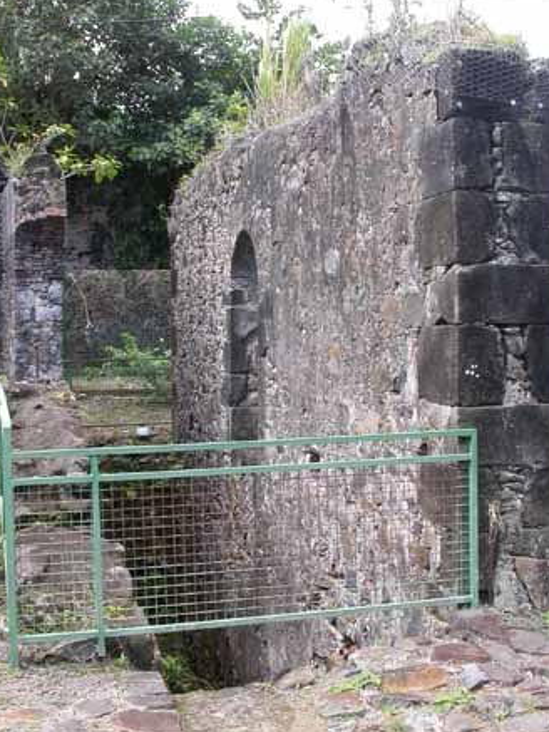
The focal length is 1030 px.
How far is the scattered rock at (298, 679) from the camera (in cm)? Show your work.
Edge pixels: (275, 685), (315, 672)
Physical size ≈ 20.1 cm
Apparent size = √((315 - 275)² + (685 - 672)²) = 42 px
Distance from the camera = focal length × physical size / apparent size = 1030 × 20.1 / 42 = 492.9 cm
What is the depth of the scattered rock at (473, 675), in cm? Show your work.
Edge pixels: (473, 662), (473, 690)
Physical size ≈ 11.2 cm
Apparent size = 690 - 662 = 28 px
Distance from the camera = focal length × physical size / apparent size = 1030 × 11.2 / 28 = 412.0 cm
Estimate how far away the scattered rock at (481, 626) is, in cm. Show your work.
Edge pixels: (451, 615), (507, 629)
Physical size ≈ 25.6 cm
Apparent size = √((507 - 451)² + (629 - 615)²) = 58 px
Distance from the camera = focal length × physical size / apparent size = 1030 × 25.6 / 58 = 454.6 cm
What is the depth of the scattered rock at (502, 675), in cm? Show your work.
Edge pixels: (481, 667), (523, 678)
Physical size ≈ 17.5 cm
Apparent size = √((523 - 481)² + (678 - 667)²) = 43 px
Distance from the camera = focal length × physical size / apparent size = 1030 × 17.5 / 43 = 419.2 cm
